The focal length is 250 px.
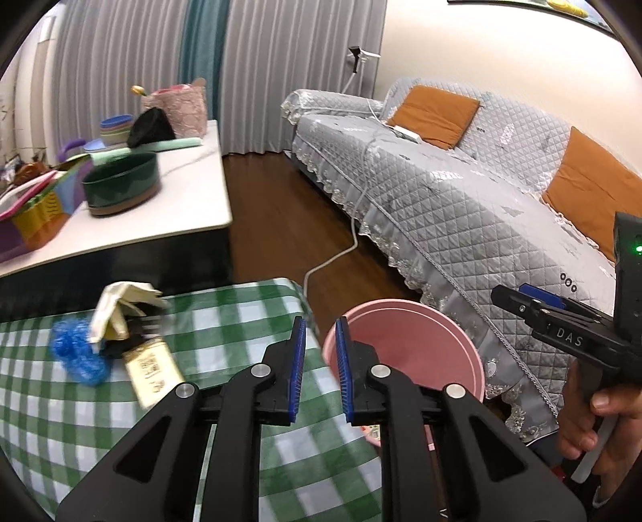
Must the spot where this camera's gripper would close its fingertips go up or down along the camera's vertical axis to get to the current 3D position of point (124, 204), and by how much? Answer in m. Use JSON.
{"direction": "up", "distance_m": 0.117}

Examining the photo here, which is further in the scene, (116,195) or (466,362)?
(466,362)

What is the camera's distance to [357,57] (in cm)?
150.5

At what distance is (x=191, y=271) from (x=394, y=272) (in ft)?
2.511

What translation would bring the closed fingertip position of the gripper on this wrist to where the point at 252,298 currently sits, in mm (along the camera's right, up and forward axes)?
(-91, -14, 185)

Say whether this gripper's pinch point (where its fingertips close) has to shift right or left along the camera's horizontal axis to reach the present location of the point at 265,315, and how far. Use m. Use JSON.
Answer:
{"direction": "left", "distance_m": 0.069}

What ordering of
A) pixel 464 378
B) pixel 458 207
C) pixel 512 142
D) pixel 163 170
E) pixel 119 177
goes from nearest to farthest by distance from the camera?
pixel 119 177
pixel 464 378
pixel 163 170
pixel 458 207
pixel 512 142

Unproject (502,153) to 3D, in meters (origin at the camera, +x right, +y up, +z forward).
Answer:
(0.883, 0.527, 0.873)

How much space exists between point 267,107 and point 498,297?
2122 millimetres

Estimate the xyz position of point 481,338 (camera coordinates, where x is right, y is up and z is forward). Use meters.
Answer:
(0.400, -0.192, 0.502)

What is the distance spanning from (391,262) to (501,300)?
64.9 cm

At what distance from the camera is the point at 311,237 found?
1041mm

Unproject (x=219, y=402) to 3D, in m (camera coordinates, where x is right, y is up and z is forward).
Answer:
(-0.033, -0.046, 0.066)

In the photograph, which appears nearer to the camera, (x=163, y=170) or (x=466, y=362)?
(x=466, y=362)

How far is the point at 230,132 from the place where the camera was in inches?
69.24

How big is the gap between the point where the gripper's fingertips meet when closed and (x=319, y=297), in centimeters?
64.8

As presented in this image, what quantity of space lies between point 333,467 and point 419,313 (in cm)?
29.3

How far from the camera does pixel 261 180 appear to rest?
1.491 metres

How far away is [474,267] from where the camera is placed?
0.513 metres

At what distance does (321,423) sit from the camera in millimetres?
201

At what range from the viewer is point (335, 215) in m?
1.218

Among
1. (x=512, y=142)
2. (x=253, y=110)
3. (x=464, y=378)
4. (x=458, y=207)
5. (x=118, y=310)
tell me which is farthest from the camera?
(x=253, y=110)

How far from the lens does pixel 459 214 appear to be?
533 millimetres

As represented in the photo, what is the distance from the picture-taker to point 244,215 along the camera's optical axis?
3.681ft

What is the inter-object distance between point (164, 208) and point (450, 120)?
135.2 centimetres

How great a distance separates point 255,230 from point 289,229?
0.483ft

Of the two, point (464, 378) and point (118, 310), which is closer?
point (118, 310)
